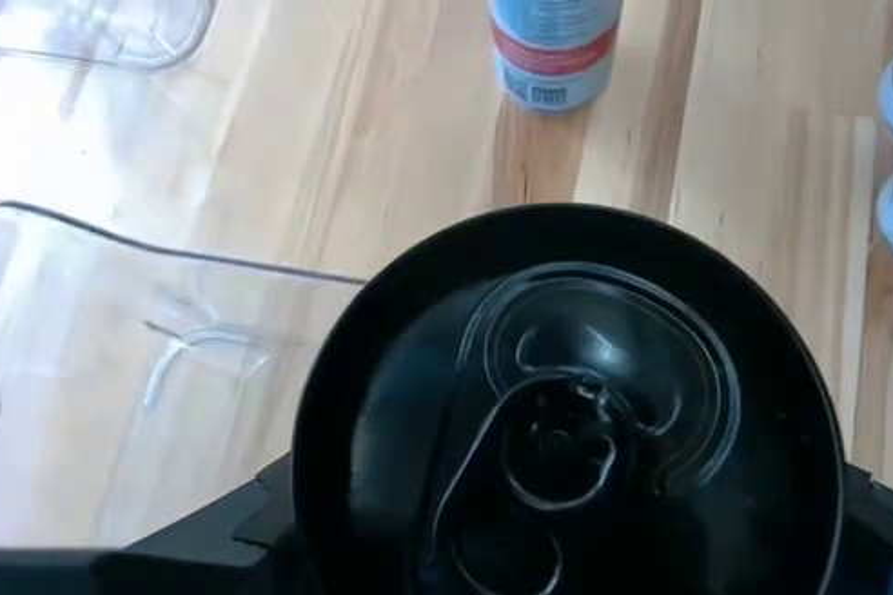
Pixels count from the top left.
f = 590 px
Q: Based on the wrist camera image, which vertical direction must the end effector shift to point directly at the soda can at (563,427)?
up
